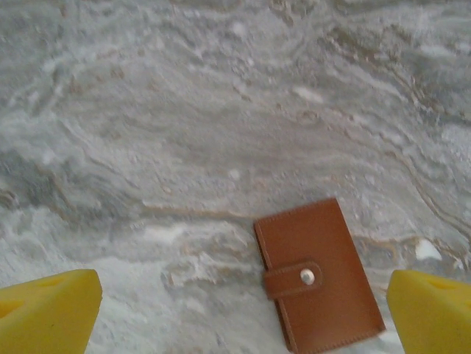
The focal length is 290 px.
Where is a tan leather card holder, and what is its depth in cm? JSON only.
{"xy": [314, 278], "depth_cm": 21.2}
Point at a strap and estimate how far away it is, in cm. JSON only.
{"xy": [288, 280], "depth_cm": 21.5}
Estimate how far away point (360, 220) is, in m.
0.254
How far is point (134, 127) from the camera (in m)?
0.283
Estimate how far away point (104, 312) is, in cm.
23.0
